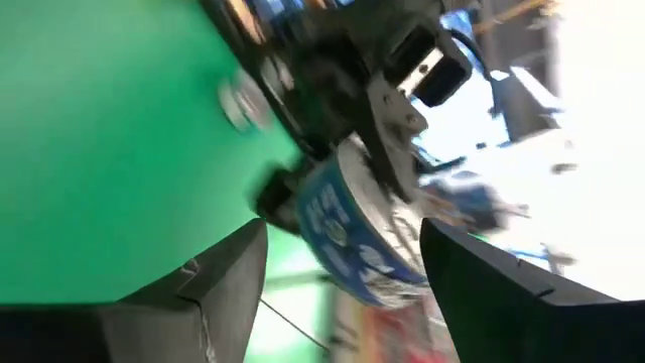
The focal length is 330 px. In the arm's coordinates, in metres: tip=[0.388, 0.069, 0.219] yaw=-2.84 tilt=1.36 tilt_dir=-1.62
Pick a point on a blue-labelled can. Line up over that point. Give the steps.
Blue-labelled can: pixel (359, 225)
Where the gripper would land: (11, 354)
Offset right in the picture ~ 0.017 m
Offset up in the picture ~ 0.017 m
Picture right, in the arm's axes = (cos(yaw), sin(yaw)) = (cos(-2.84), sin(-2.84)) = (-0.955, -0.297)
Picture up, in the arm's axes = (-sin(yaw), cos(yaw)) = (0.297, -0.955)
Move = offset right * picture right + offset up * picture up = 0.017 * (-0.955, -0.297) + 0.017 * (0.297, -0.955) = (-0.011, -0.021) m
New position = tip + move = (0.388, 0.069) + (-0.011, -0.021) = (0.377, 0.048) m
Length of the move = sqrt((-0.011)**2 + (-0.021)**2) = 0.024 m
Lined up to begin with (within 0.02 m)? 0.024 >= 0.02, so no
